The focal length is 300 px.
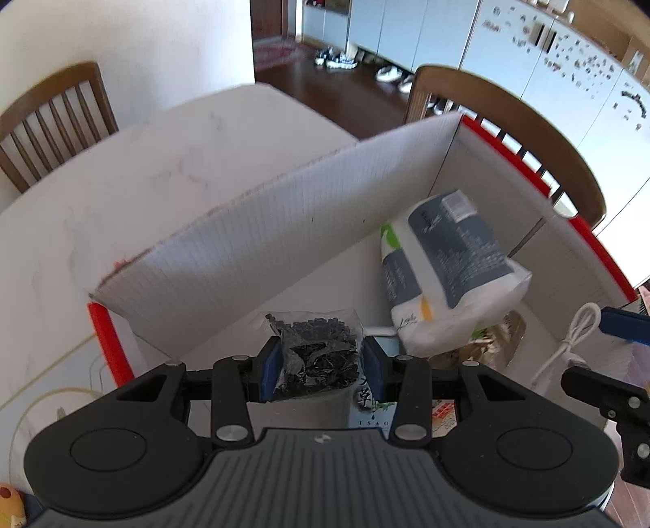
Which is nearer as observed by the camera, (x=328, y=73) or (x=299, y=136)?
(x=299, y=136)

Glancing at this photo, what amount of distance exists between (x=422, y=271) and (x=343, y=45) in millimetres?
2560

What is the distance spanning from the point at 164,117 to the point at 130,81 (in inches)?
26.88

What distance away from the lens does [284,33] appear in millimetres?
2246

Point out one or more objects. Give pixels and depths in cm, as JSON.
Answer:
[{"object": "white tabletop", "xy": [142, 183], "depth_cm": 28.4}, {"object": "red-rimmed white cardboard box", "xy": [260, 228], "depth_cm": 15.8}]

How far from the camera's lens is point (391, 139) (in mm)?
173

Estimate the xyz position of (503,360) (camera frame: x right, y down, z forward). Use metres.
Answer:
(0.128, 0.063, 0.181)

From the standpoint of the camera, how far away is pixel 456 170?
23.4 cm

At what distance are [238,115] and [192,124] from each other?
6.2 centimetres

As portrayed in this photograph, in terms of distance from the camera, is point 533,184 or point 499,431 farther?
point 533,184

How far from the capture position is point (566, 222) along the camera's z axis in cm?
16.4

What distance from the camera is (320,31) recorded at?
2.039 meters

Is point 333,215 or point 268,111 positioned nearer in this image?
point 333,215

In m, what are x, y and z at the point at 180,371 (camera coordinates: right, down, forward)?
(-0.047, 0.033, 0.088)

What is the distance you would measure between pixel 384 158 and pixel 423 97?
454 mm

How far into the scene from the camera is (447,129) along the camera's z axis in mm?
202

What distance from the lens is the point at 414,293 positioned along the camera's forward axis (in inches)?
7.41

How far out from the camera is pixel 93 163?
0.302m
